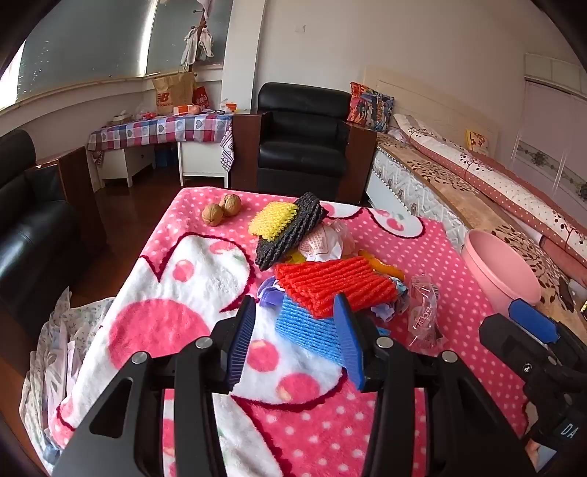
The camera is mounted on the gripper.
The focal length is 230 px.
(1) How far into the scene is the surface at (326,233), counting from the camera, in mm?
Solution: Approximately 242mm
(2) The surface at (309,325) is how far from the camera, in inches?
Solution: Approximately 6.9in
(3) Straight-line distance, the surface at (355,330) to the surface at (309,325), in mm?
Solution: Approximately 99mm
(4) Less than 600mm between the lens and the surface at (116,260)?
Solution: No
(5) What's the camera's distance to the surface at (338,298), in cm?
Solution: Approximately 11.4cm
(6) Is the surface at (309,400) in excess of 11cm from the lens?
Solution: Yes
